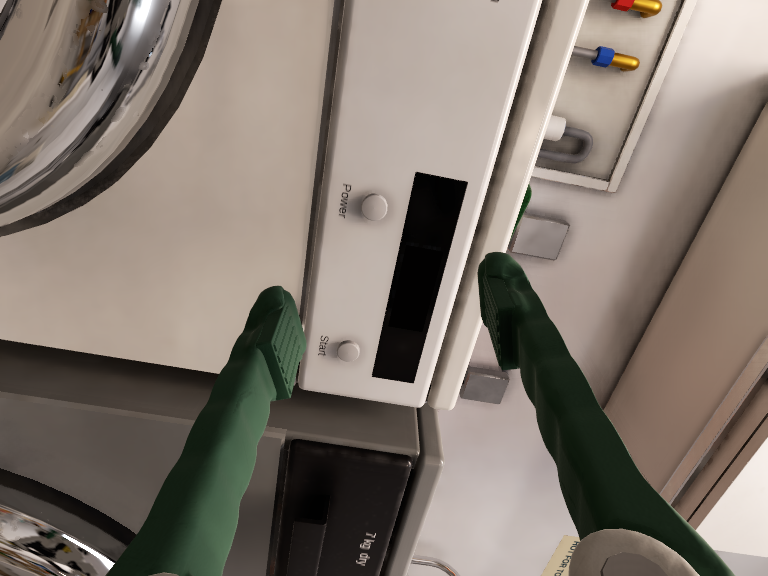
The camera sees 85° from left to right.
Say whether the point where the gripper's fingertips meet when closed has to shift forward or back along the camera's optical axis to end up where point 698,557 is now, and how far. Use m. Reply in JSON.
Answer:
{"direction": "back", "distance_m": 0.114}

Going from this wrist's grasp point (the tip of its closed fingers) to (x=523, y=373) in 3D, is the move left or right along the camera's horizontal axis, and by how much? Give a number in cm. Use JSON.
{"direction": "right", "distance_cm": 4.1}

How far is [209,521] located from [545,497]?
1316 millimetres

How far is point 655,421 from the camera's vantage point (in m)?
0.87

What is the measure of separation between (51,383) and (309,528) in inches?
8.80

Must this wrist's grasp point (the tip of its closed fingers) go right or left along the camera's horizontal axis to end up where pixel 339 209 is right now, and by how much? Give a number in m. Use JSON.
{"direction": "left", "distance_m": 0.029}

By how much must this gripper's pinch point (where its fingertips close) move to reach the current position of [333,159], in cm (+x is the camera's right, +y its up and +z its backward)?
(-3.1, 8.2, -6.4)

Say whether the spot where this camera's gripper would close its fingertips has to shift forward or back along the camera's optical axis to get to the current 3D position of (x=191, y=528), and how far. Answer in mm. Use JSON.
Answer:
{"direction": "back", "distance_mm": 92}

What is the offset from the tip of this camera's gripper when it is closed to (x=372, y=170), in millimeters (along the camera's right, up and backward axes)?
(-9, 76, -67)

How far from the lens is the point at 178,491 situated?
0.09 meters

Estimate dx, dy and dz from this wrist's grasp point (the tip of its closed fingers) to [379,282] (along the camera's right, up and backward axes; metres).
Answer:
(-0.005, 0.011, -0.097)

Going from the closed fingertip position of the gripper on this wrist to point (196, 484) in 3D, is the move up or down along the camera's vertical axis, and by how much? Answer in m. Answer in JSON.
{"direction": "down", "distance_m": 0.036}

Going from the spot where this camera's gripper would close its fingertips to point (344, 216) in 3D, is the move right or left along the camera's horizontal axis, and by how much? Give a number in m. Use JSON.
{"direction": "left", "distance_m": 0.026}

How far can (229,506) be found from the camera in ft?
0.33

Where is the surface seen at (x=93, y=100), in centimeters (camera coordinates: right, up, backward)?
(-13.7, 8.8, -19.6)

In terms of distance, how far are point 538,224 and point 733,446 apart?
49.2 centimetres

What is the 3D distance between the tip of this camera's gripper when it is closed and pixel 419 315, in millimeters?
109

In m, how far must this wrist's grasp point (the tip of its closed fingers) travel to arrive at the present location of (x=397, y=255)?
0.09

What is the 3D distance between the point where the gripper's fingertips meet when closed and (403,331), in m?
0.12

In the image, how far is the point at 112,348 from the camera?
303 mm
